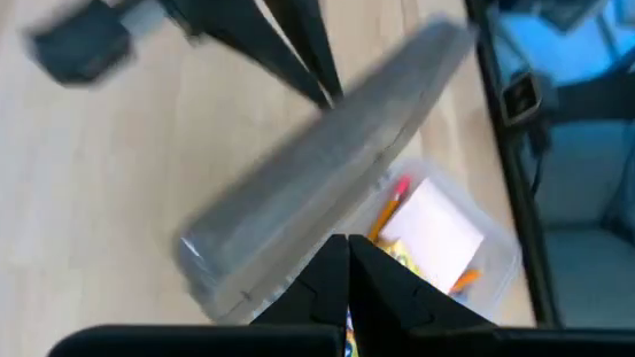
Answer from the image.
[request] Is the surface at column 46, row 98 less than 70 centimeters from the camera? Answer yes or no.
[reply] Yes
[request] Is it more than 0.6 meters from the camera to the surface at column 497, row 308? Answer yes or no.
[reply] No
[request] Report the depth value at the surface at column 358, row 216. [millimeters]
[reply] It's 330 millimeters away.
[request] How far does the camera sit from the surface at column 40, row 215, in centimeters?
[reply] That's 25.9 centimeters.
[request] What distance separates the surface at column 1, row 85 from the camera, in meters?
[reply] Roughly 0.285 meters from the viewpoint.
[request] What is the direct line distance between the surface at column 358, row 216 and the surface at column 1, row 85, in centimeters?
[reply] Around 30.5 centimeters.
